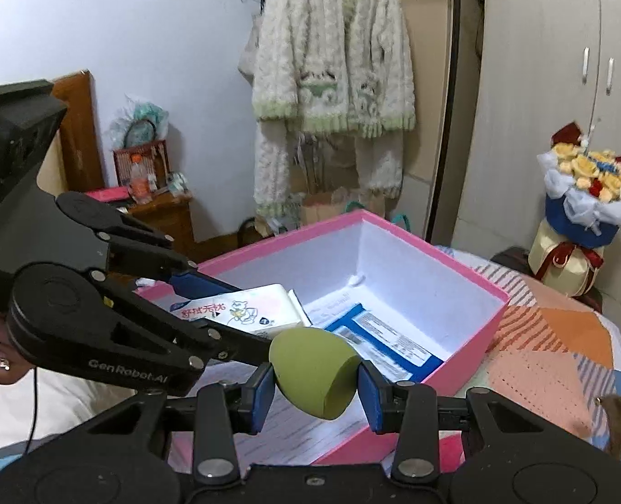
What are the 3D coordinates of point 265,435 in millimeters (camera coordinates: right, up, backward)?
(-40, -158, -263)

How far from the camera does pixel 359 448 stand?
177 millimetres

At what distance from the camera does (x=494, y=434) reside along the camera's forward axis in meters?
0.06

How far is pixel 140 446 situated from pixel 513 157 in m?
1.04

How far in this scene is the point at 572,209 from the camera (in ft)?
1.74

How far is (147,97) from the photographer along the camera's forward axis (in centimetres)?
120.3

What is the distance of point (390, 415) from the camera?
0.299ft

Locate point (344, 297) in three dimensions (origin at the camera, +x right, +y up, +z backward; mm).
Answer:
(43, -57, -425)

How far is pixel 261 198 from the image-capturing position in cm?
111.1

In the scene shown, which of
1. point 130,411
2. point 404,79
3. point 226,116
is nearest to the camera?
point 130,411

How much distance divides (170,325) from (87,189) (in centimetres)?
140.0

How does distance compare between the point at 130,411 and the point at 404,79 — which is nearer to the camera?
the point at 130,411

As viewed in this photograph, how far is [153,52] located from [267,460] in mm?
1471

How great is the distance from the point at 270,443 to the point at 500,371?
0.25 m

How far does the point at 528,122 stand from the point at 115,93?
1.47 meters

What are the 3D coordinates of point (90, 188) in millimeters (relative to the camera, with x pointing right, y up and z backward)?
(-918, 296, -1197)

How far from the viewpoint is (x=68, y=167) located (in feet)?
3.60

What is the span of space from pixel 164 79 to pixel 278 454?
1444mm

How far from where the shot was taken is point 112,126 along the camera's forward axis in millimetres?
1140

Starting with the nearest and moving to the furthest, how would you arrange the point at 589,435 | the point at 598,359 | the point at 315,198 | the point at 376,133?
the point at 589,435 < the point at 598,359 < the point at 376,133 < the point at 315,198

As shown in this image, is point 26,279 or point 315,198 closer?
point 26,279

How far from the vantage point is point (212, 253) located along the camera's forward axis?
1720mm

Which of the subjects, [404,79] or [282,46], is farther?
[404,79]
